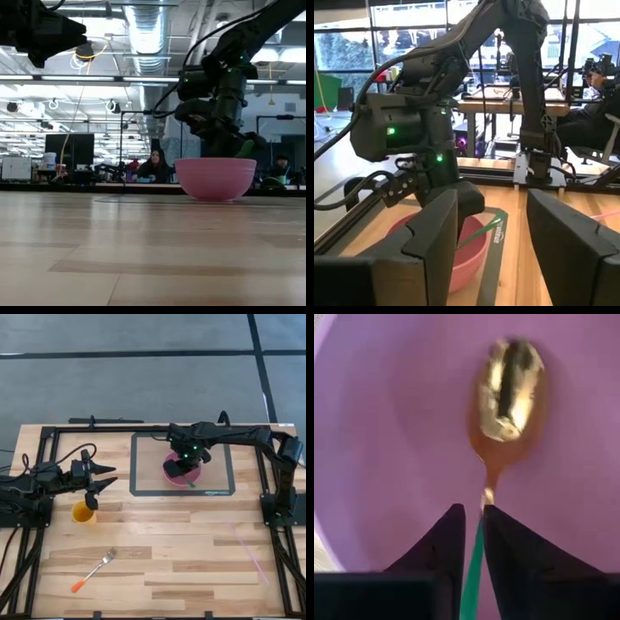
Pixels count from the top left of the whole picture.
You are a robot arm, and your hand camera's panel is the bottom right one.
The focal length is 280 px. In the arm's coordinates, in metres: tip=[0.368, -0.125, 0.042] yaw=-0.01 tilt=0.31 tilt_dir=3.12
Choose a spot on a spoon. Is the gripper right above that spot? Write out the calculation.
Spoon: pixel (509, 390)
Going straight down, the gripper lands at: (487, 488)
Error right in the picture ≈ 0.008 m
Error up in the picture ≈ 0.045 m
Picture right, in the arm's axes = (cos(yaw), sin(yaw)) = (cos(-0.01), sin(-0.01)) = (1.000, -0.010)
Picture up, in the arm's axes = (-sin(yaw), cos(yaw)) = (0.010, 1.000)
Move = error right · picture right + error up · picture up = 0.008 · (1.000, -0.010) + 0.045 · (0.010, 1.000) = (0.008, 0.045) m
New position = tip + move = (0.368, -0.125) + (0.008, 0.045) = (0.376, -0.080) m
Length of the move = √(0.008² + 0.045²) = 0.046 m
Lined up (within 0.02 m)? 0.046 ≥ 0.02, so no
